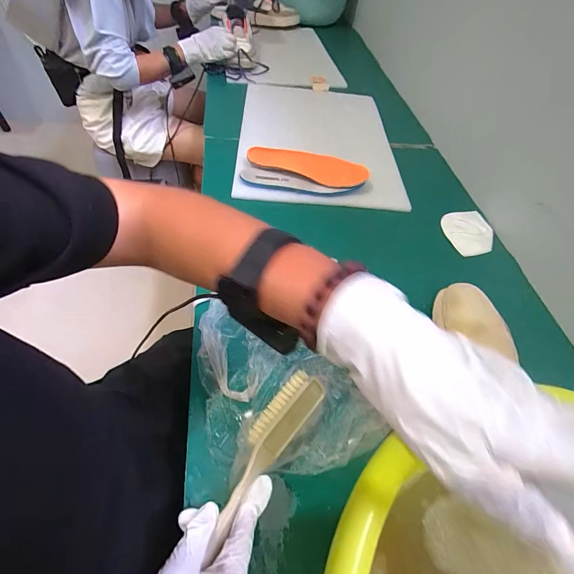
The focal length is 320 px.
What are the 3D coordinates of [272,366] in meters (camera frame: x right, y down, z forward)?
(-0.020, 0.110, 0.439)

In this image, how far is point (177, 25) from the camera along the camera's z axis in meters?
1.009

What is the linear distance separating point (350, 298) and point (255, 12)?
4.698 feet

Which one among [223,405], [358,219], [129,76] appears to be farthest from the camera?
[129,76]

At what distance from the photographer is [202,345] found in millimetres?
443

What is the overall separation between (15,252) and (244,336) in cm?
30.1

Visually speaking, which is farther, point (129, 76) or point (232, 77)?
point (232, 77)

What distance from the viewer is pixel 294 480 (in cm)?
36.5

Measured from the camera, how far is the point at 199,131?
105.8 cm

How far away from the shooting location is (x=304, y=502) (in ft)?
1.167

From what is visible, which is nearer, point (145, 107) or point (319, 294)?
point (319, 294)

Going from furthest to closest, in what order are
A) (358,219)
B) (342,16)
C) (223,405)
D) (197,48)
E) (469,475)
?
(342,16) → (197,48) → (358,219) → (223,405) → (469,475)

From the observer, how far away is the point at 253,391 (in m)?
0.414

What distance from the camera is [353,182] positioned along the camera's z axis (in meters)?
0.654

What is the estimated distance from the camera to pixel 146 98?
100.0 cm

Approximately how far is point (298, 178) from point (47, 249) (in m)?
0.533

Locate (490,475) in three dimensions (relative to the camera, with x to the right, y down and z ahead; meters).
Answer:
(0.094, 0.086, 0.145)

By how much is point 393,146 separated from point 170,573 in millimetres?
913

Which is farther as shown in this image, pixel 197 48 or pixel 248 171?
pixel 197 48

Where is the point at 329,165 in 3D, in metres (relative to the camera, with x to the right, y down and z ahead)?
(0.091, -0.256, 0.669)

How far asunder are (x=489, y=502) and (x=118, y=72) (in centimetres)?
108.3

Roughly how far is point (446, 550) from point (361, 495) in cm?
15.6

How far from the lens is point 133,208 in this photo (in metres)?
0.245
